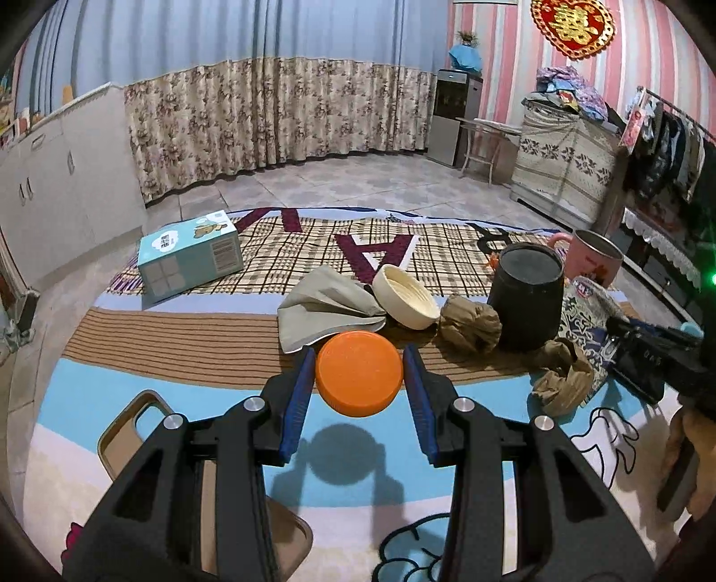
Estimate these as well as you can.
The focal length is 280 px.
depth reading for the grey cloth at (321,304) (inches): 8
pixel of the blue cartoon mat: (134,375)
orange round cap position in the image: (360,381)
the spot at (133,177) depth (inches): 46
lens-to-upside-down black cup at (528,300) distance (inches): 7
